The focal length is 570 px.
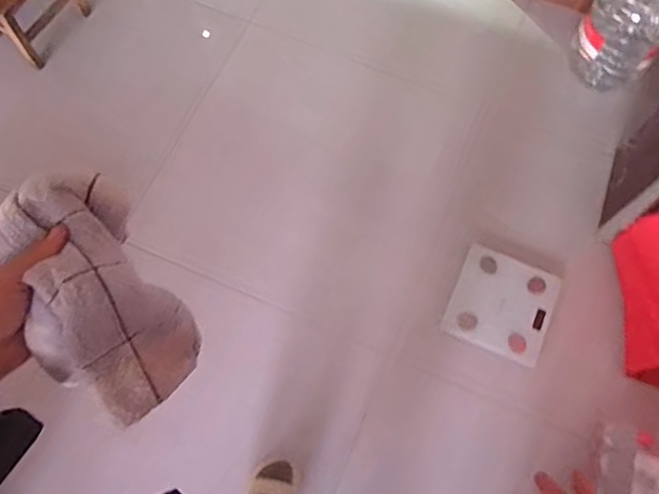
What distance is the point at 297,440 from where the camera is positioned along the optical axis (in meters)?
1.44

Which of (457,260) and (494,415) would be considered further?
(457,260)

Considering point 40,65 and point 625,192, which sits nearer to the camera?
point 625,192

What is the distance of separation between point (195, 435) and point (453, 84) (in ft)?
4.90

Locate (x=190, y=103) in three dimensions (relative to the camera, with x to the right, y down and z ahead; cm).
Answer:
(-43.2, -45.0, 179.6)

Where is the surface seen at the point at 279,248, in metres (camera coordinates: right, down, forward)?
(-0.137, 0.004, 1.577)

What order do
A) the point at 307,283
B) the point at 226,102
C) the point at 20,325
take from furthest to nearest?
the point at 226,102
the point at 307,283
the point at 20,325

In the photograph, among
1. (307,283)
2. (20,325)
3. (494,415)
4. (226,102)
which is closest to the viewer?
(20,325)

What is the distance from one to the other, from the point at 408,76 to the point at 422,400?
127.0cm

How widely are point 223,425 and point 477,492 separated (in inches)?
25.50

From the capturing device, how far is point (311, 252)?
1570 millimetres

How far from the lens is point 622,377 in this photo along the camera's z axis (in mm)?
1448

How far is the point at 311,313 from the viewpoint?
5.061 ft

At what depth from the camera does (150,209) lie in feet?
5.53

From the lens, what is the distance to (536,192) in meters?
1.63

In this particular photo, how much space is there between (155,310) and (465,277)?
46.71 inches

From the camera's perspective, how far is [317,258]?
1.57m

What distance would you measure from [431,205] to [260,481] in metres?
0.85

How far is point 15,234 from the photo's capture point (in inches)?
18.73

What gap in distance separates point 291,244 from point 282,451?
53.8 centimetres

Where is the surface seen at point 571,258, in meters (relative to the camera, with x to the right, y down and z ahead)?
(0.681, 0.031, 1.562)

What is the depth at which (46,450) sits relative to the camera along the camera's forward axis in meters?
1.38
